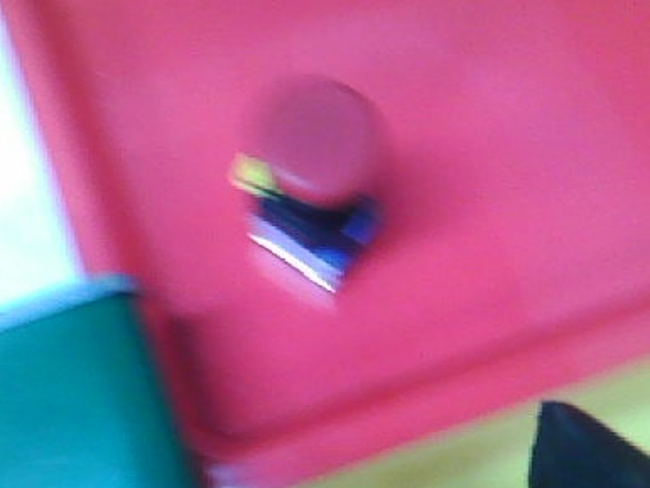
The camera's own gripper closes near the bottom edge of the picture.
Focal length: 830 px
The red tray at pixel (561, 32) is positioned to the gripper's right.
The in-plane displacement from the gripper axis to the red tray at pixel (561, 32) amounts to 12.3cm right and 3.5cm up.
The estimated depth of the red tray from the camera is 33.2cm.
